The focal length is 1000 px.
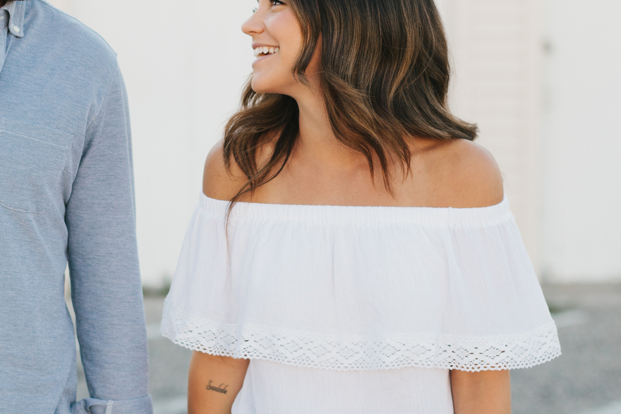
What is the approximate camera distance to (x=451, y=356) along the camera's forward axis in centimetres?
178

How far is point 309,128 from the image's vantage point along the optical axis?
1931 millimetres

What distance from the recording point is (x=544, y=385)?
517cm

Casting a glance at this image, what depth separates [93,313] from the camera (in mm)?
1928

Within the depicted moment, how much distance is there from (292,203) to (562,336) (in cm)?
467

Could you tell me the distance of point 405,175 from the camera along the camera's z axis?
1.83 m

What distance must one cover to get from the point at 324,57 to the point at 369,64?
83mm

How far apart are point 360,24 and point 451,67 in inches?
10.6

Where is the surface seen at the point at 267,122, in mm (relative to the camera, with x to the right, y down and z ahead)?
(-87, -170, 2004)

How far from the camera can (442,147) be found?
1.85 meters

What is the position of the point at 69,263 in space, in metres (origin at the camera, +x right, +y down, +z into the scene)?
(-0.48, 0.11, 1.94)

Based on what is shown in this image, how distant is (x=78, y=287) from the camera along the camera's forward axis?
195 cm

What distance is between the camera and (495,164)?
1.87 meters

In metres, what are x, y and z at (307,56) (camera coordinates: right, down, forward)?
(-0.01, -0.28, 1.84)

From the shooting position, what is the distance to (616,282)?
7.54 metres
